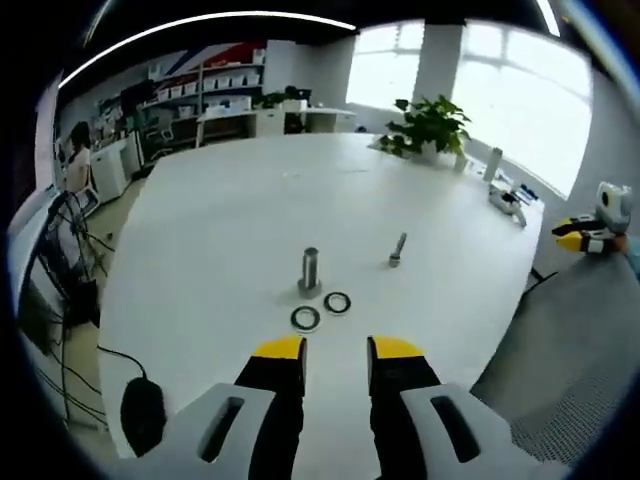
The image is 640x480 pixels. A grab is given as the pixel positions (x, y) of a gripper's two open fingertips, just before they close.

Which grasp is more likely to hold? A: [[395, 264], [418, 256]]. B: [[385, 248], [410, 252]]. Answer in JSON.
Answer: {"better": "B", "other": "misses"}

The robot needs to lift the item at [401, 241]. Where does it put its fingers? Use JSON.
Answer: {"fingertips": [[385, 248], [410, 252]]}

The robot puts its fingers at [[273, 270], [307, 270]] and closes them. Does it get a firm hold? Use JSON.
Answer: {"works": false, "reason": "finger_hits_object"}

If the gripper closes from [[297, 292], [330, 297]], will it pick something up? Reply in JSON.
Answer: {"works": false, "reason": "misses"}

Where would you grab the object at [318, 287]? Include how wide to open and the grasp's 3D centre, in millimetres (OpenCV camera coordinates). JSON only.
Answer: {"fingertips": [[293, 271], [326, 268]], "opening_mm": 40, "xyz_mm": [-28, 33, 256]}

